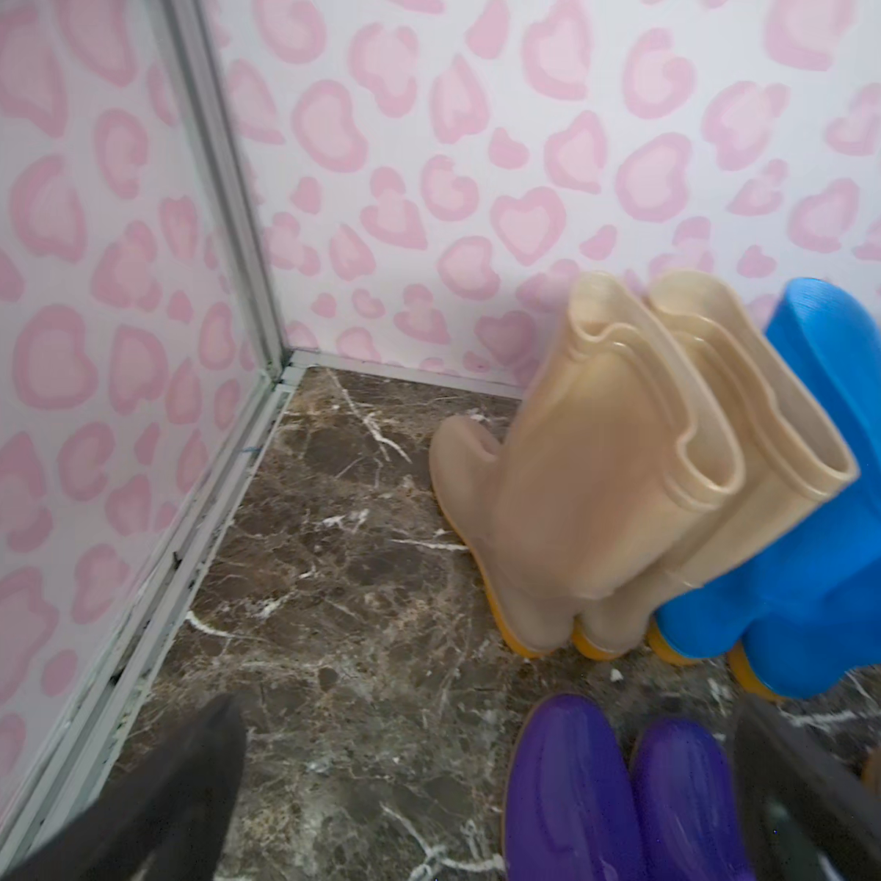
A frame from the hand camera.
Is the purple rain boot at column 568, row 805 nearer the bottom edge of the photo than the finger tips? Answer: Yes.
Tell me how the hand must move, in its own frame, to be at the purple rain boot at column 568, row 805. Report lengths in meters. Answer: Right: 0.057 m, down: 0.257 m and forward: 0.123 m.
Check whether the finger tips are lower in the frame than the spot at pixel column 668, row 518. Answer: Yes.
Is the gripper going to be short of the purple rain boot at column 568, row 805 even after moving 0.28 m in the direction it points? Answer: No.
